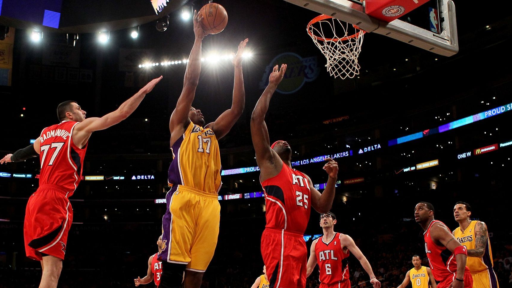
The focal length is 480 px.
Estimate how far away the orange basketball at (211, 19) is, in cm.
478.9
